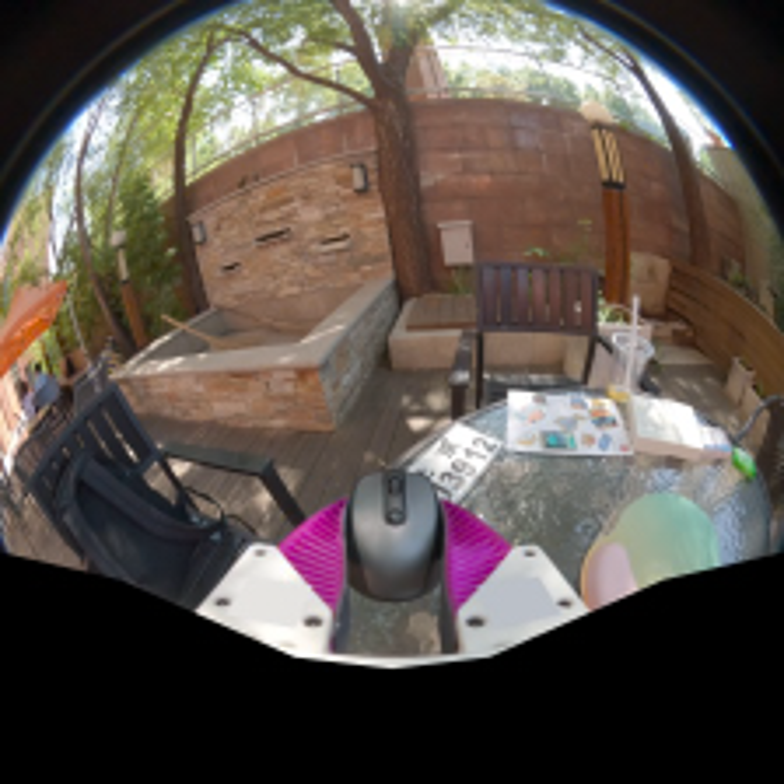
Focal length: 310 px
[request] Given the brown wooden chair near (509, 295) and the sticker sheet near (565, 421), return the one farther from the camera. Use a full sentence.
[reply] Seen from the camera, of the brown wooden chair near (509, 295) and the sticker sheet near (565, 421) the further one is the brown wooden chair.
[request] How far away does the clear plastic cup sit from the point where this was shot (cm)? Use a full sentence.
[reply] By my estimate, the clear plastic cup is 40.4 centimeters from the camera.
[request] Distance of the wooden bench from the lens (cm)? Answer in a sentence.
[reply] The distance from the camera to the wooden bench comes out to 249.0 centimeters.
